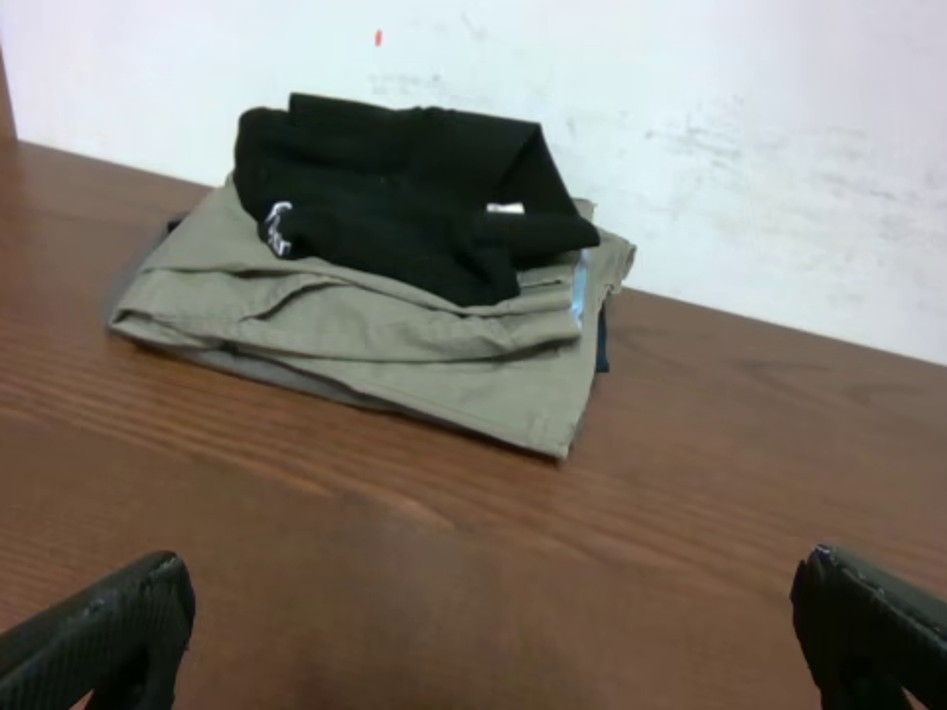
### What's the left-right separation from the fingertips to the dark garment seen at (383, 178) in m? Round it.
Left by 0.08 m.

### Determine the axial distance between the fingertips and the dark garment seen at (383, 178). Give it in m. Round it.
0.39 m.

